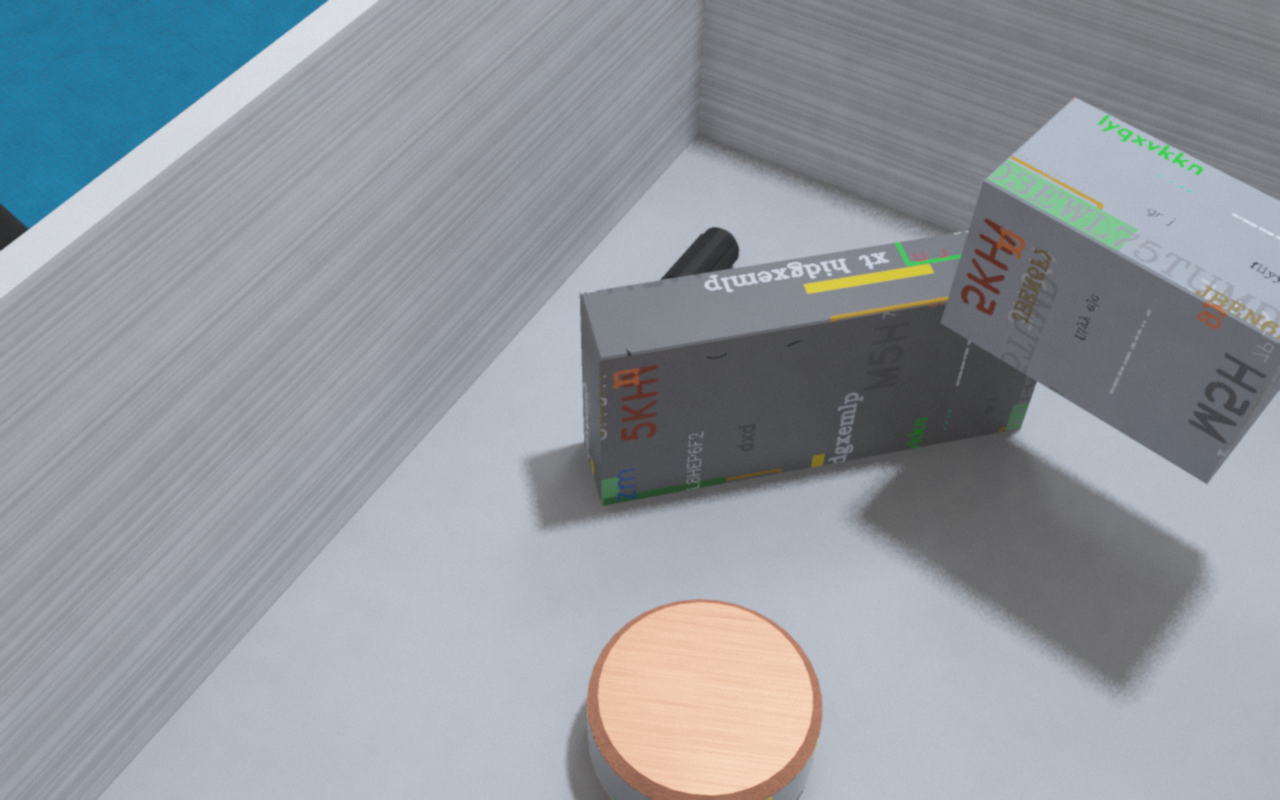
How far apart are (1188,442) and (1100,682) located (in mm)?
112

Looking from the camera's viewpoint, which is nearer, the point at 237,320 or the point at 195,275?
the point at 195,275

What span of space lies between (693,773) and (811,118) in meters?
0.364

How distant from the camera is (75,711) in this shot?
0.477 meters

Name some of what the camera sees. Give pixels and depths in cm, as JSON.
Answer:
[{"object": "box", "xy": [783, 369], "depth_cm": 55.8}]

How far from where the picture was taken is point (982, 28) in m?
0.627

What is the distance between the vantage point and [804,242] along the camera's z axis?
70.8cm

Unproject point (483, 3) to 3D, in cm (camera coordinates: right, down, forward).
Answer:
(-5.8, -14.8, 52.2)

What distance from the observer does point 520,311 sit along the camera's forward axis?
2.156 ft

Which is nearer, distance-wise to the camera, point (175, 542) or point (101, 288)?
point (101, 288)

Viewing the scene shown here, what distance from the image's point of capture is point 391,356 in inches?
22.37

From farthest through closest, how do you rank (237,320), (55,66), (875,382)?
1. (55,66)
2. (875,382)
3. (237,320)

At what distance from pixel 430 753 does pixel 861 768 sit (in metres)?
0.161

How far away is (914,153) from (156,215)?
401 mm

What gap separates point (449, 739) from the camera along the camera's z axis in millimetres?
528

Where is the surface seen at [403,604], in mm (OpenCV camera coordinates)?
(-96, 83, 566)

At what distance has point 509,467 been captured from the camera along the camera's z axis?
61.3cm

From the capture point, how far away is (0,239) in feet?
1.533
